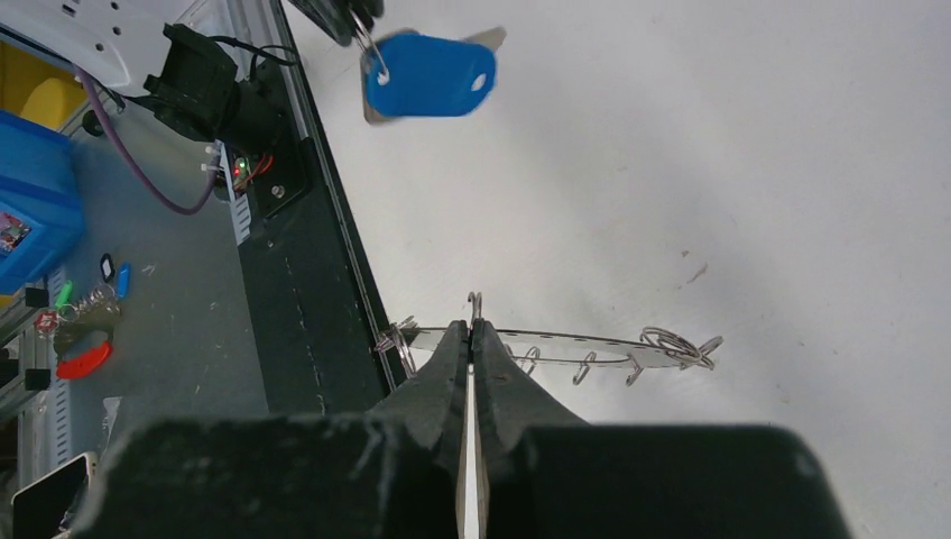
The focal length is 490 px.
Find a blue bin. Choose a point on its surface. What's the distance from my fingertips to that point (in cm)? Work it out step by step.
Where the fingertips would meet: at (472, 332), depth ~ 14.9 cm
Blue bin: at (37, 180), depth ~ 67.0 cm
Forward = object depth - fingertip depth = 67.0 - 14.9 = 52.1 cm
Right of the fingertips ~ -61.2 cm
Down from the fingertips ~ -14.8 cm
Total distance = sqrt(forward**2 + right**2 + down**2) = sqrt(52.1**2 + (-61.2)**2 + (-14.8)**2) = 81.7 cm
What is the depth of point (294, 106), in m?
0.538
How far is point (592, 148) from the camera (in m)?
0.371
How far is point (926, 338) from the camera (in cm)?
26.2
